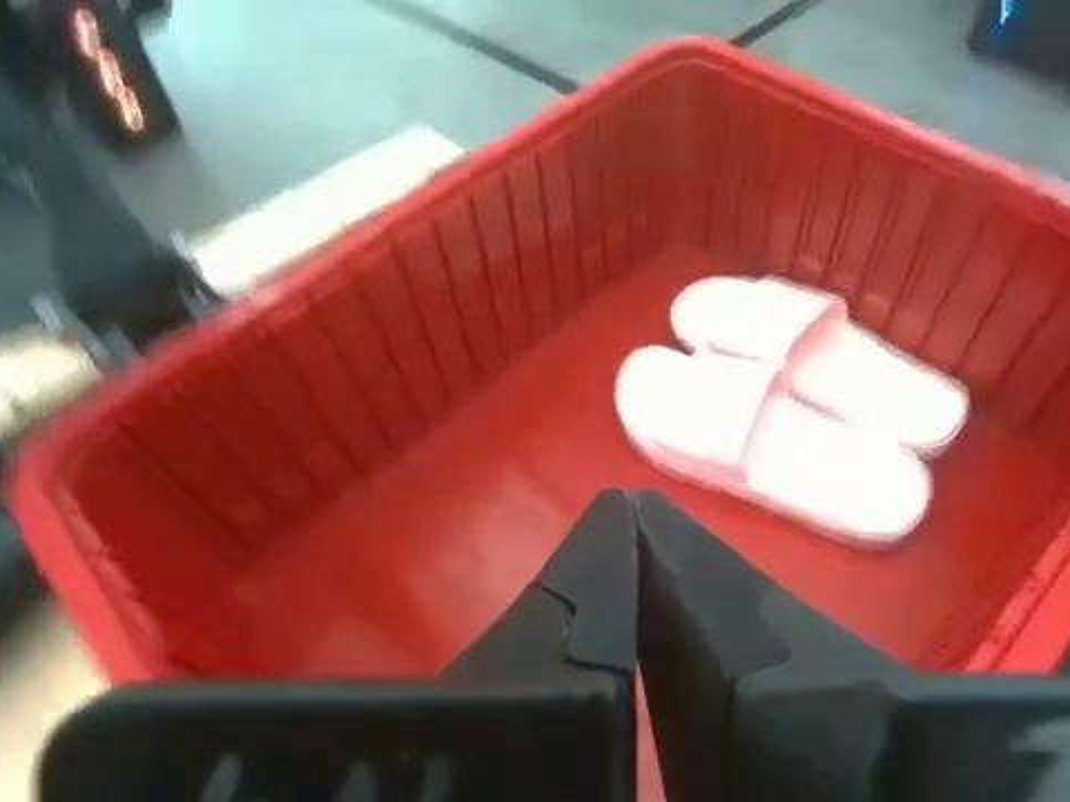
camera to the pink slide at pixel (714, 422) distance pls
[metres] Leave out the unit. Answer: 0.565
how long is the thing, the pink slide at pixel (714, 422)
[metres] Leave out the unit. Answer: 0.255
Give me the direct distance from the pink slide at pixel (714, 422) to the bin at pixel (297, 502). [metres] Leave out the unit. Answer: 0.322
What is the distance between the camera and the bin? [metres] Leave out the unit. Answer: 0.544
